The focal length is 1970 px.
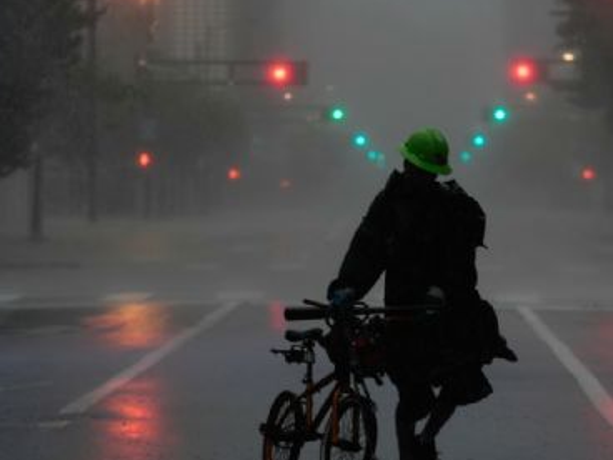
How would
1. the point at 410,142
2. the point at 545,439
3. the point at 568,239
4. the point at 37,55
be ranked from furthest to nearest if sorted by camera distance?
the point at 568,239, the point at 37,55, the point at 545,439, the point at 410,142

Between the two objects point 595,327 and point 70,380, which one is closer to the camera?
point 70,380

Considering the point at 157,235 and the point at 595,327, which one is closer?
the point at 595,327

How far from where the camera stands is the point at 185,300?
30322mm

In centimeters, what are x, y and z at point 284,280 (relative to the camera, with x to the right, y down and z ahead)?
(-43, 97, 3756)

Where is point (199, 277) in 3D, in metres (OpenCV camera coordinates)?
(-2.13, 0.94, 38.97)

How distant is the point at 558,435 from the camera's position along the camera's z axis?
13.2 metres

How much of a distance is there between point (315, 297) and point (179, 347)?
11.9 m

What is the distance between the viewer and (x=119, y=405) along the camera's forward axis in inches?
589

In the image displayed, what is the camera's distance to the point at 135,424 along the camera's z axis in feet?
45.0

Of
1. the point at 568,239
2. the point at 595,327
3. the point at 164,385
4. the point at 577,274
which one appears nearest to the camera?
the point at 164,385

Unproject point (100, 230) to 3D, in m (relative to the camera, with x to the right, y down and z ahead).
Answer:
(-7.78, 0.03, 74.54)

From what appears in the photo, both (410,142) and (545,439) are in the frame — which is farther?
(545,439)

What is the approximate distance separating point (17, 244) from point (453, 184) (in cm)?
5125

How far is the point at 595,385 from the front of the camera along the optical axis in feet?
54.6

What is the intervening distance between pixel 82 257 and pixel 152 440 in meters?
37.4

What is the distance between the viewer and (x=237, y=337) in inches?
878

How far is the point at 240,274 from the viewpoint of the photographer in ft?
133

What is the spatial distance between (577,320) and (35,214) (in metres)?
39.0

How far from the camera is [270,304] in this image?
96.7 feet

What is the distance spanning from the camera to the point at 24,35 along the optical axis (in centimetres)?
4777

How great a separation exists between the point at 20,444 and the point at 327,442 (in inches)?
126

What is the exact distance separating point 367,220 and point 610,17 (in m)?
61.3
